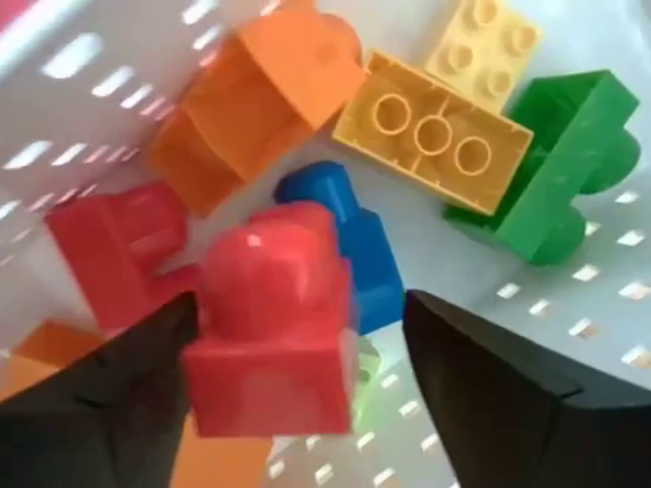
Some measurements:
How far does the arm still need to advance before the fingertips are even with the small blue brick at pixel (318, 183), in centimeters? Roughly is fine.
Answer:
Approximately 4 cm.
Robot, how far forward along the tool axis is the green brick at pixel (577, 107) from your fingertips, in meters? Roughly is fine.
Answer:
0.05 m more.
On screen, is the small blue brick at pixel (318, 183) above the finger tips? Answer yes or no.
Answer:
Yes.
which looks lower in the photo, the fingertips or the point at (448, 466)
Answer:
The point at (448, 466) is lower in the photo.
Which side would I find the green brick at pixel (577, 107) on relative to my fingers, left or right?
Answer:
Right!
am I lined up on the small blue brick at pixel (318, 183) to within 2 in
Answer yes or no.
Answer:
yes
